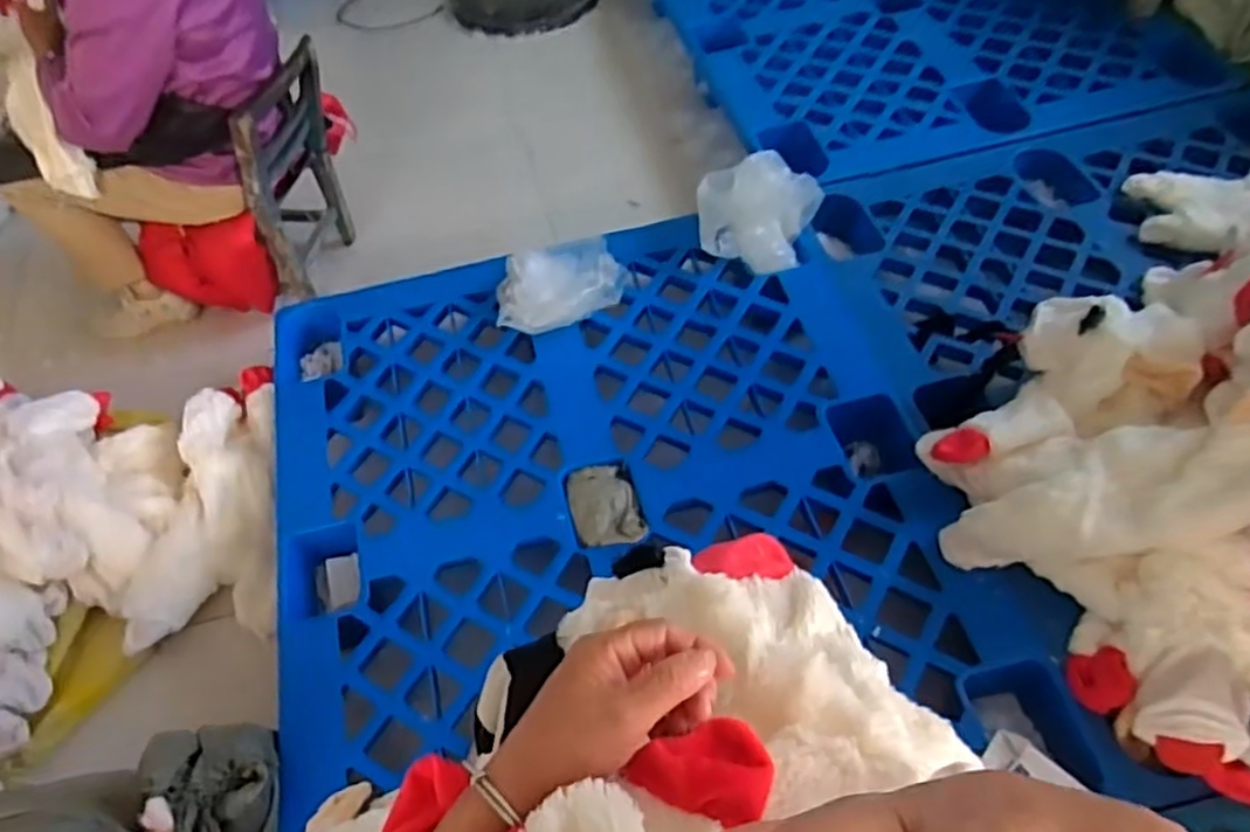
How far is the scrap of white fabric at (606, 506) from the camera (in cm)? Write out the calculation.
Endpoints: (592, 465), (618, 545)
True span ≈ 12.6 cm
Span in pixels = √((618 - 592)² + (545 - 465)²) = 84 px
Focal length ≈ 820 px
Distance = focal length × true span / span in pixels = 820 × 12.6 / 84 = 123.0 cm
